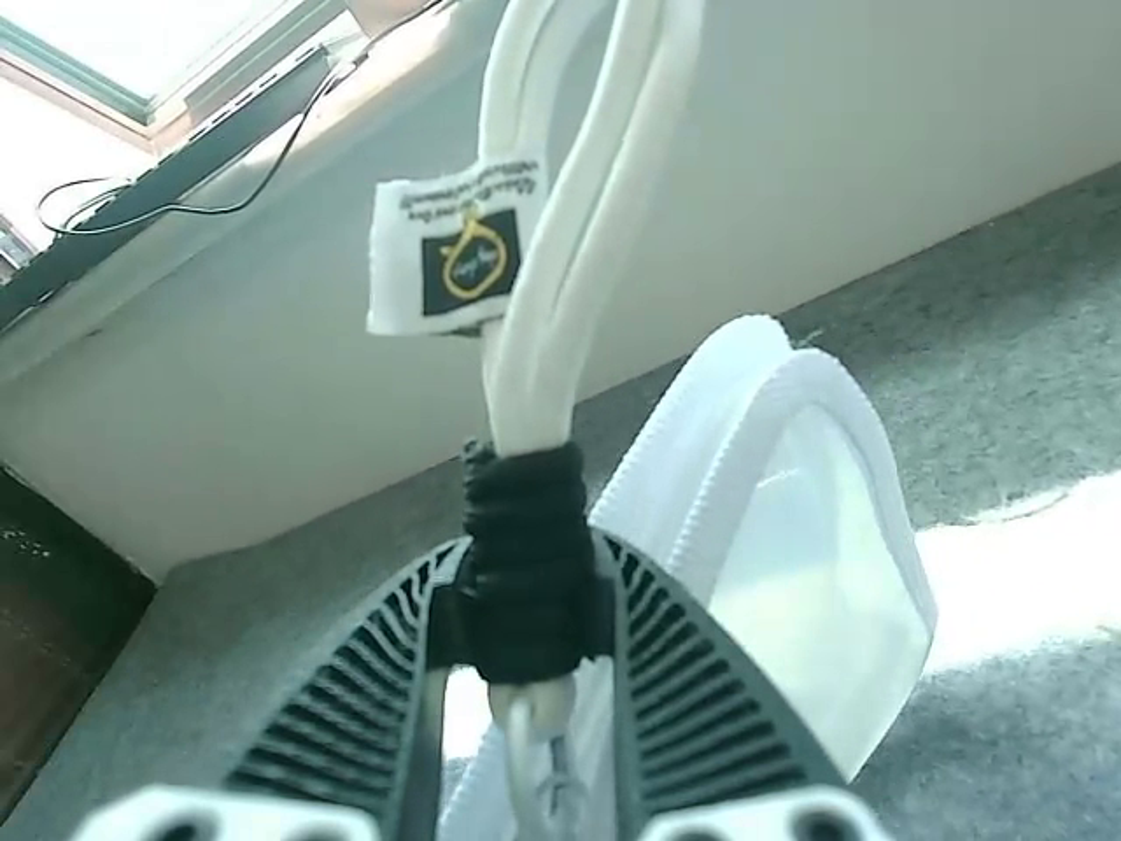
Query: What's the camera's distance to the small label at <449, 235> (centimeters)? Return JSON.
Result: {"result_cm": 12.2}
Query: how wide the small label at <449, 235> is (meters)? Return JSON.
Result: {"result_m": 0.024}
